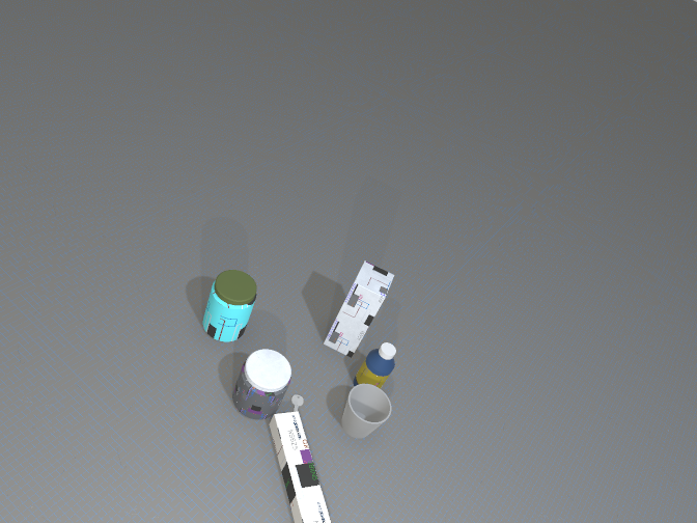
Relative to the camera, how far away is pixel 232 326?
1193 millimetres

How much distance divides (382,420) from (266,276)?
0.42m

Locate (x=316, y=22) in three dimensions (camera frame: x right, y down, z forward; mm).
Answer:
(-119, -894, 2362)

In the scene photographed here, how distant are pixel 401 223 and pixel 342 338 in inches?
19.53

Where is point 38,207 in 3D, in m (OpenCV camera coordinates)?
(-0.659, -0.116, 1.310)

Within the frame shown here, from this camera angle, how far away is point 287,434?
1.09 meters

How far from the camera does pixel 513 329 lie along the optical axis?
1534 mm

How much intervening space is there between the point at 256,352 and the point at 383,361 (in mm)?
243

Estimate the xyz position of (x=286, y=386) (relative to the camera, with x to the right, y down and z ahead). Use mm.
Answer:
(-108, 219, 1102)

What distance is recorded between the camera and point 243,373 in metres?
1.09

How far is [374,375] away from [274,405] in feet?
0.68

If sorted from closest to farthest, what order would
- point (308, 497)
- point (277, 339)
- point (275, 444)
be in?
point (308, 497)
point (275, 444)
point (277, 339)

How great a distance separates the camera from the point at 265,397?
42.58 inches

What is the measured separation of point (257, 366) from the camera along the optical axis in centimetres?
108.8

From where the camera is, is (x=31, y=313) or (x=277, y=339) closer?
(x=31, y=313)

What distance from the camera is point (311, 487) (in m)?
1.04

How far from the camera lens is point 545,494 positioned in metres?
1.24

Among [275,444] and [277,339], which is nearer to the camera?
[275,444]

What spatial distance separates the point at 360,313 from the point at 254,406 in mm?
271

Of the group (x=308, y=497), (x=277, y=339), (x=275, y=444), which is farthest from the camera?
(x=277, y=339)

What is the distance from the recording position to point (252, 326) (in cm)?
128.1

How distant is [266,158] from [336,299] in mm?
493
